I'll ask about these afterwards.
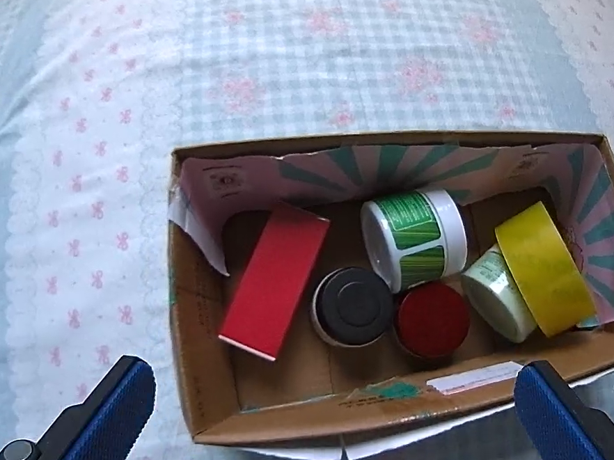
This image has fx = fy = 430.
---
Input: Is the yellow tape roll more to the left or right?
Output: right
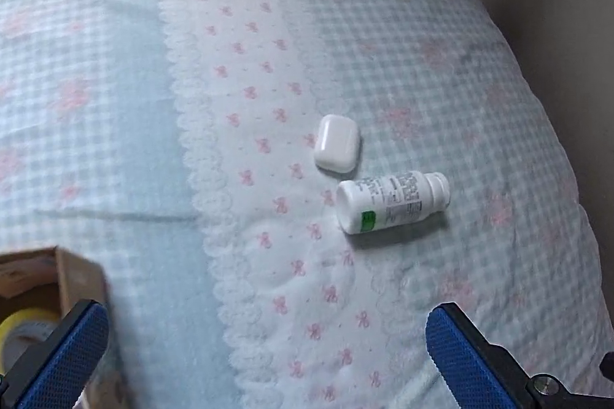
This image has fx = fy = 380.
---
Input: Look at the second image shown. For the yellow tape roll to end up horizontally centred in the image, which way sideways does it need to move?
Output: right
